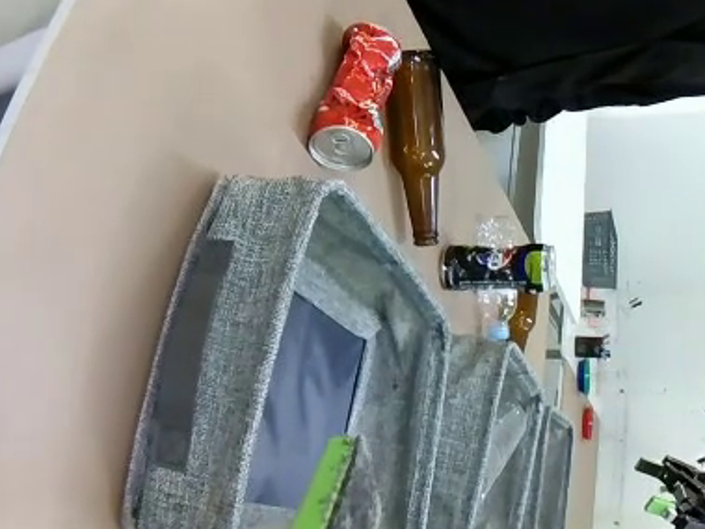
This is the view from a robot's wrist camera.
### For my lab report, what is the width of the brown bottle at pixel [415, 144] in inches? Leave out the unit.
2.1

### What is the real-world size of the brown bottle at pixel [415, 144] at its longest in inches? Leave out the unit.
7.7

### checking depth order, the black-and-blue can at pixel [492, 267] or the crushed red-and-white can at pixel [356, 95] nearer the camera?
crushed red-and-white can

